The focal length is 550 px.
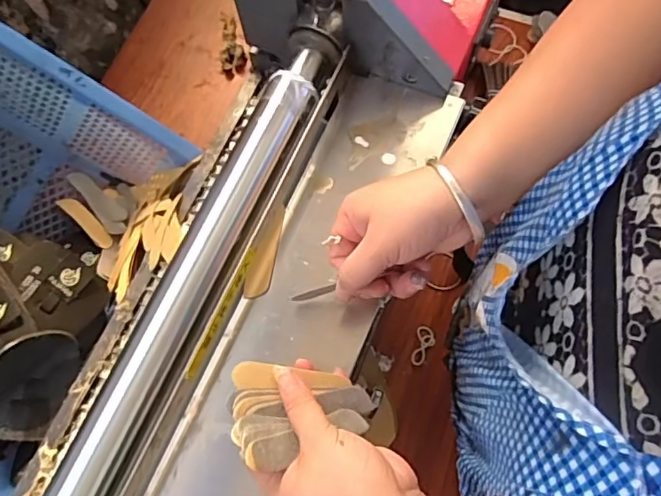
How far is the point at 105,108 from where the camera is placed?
54.4cm

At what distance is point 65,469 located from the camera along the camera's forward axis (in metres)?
0.375

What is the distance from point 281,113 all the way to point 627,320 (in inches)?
11.53

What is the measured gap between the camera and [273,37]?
49.7cm

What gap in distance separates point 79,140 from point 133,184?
7.7 cm

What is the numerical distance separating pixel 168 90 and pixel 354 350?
1.539 ft

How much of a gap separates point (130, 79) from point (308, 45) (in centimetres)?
37.2

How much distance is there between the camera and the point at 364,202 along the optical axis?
13.88 inches

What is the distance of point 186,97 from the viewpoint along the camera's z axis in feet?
2.346

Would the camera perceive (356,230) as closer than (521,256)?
No

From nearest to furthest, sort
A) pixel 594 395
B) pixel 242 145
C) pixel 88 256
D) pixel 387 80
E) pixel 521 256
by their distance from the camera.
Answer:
pixel 594 395, pixel 521 256, pixel 242 145, pixel 387 80, pixel 88 256

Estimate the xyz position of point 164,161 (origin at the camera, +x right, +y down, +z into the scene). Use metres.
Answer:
(-0.180, -0.094, 0.595)

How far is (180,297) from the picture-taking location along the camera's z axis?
425 mm

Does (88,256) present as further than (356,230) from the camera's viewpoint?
Yes

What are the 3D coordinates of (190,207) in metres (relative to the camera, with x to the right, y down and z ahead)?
(-0.124, -0.036, 0.491)

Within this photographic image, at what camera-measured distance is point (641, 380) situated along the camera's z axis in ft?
0.679

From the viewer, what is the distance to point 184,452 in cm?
38.8

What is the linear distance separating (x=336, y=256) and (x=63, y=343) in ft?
0.928

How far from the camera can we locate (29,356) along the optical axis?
48.5 centimetres

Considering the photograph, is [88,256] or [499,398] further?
[88,256]

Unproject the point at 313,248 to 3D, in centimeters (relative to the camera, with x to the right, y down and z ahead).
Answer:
(-1.3, 0.0, 43.1)

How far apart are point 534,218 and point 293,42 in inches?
10.24

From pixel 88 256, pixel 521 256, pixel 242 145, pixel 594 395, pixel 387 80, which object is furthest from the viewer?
pixel 88 256
